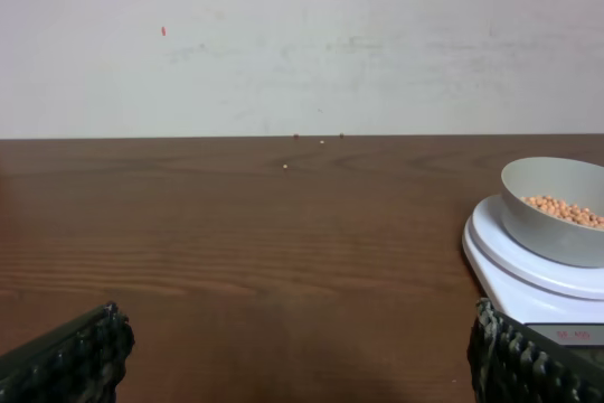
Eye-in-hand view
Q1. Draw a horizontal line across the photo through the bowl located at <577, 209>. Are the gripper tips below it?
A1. Yes

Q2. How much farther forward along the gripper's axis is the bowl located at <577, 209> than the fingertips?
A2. Around 23.2cm

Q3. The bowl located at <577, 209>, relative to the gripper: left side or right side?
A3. Right

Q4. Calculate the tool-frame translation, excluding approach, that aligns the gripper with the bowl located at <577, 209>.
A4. Right 26.0cm / down 8.4cm

